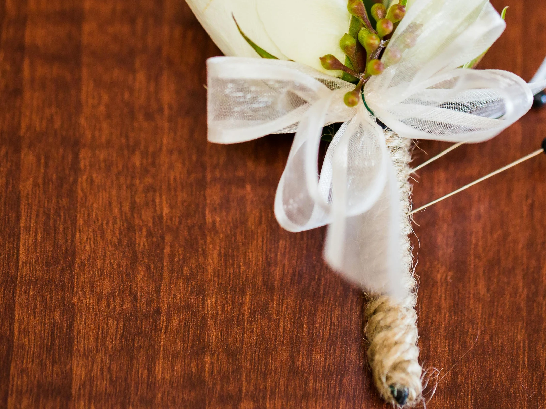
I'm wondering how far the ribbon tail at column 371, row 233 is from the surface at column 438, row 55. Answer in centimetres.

4.2 centimeters

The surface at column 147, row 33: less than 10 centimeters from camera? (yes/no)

no

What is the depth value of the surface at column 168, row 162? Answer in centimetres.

19.4 centimeters

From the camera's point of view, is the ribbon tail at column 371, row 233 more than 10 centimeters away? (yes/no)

yes

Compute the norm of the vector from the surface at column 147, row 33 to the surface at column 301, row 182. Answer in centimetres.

6.2 centimeters

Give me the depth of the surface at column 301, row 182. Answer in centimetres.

17.2 centimeters

